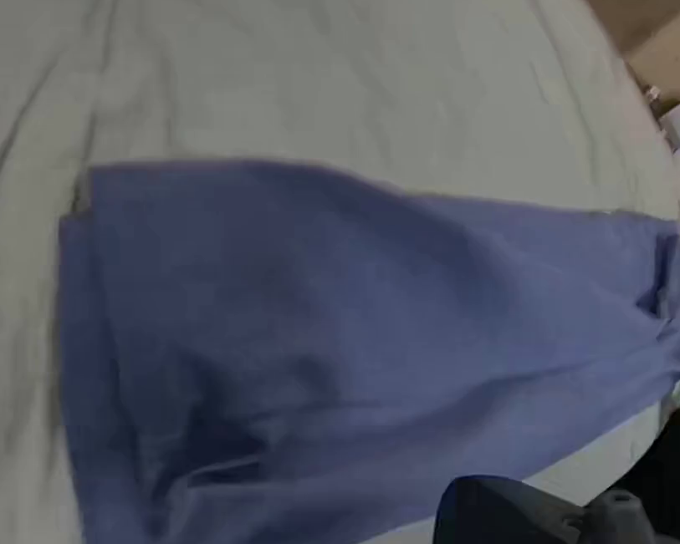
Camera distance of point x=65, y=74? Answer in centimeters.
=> 16.9
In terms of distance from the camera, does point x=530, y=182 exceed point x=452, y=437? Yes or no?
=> Yes
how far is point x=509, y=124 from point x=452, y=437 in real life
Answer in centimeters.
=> 25.6
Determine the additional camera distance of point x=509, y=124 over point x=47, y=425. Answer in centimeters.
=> 24.2
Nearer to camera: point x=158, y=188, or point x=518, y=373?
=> point x=158, y=188
